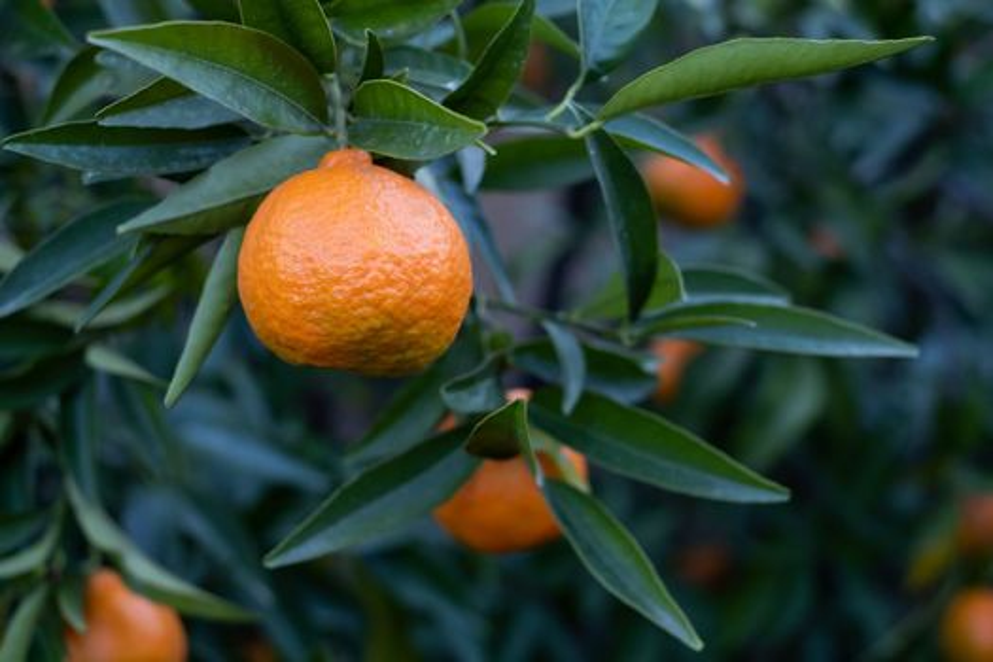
distance from camera to the green leaf seen at x=746, y=67 (cm): 69.4
distance from camera to the orange fruit seen at x=354, y=269 (cm): 66.8
the green leaf seen at x=746, y=67 real-world length (cm): 10.5
the green leaf seen at x=746, y=67 → the orange fruit seen at x=354, y=269 length (cm): 13.9
gripper opening for the orange fruit seen at x=354, y=269 (cm): 7.1
